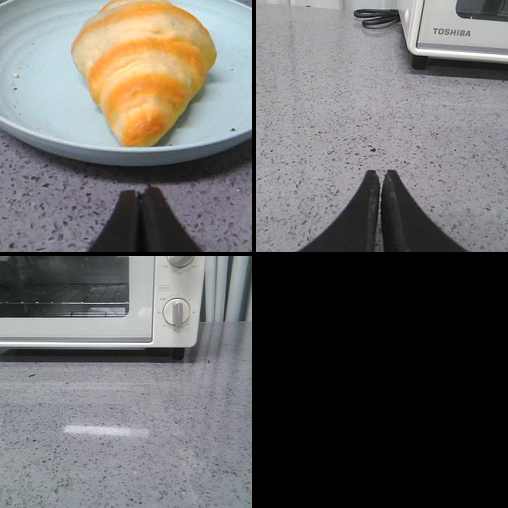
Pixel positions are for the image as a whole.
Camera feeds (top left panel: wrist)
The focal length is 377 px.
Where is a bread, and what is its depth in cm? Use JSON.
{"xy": [144, 62], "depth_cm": 19.3}
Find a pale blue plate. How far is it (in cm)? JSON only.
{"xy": [11, 84], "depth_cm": 23.3}
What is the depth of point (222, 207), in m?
0.173
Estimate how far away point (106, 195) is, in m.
0.176
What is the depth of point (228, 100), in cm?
22.9
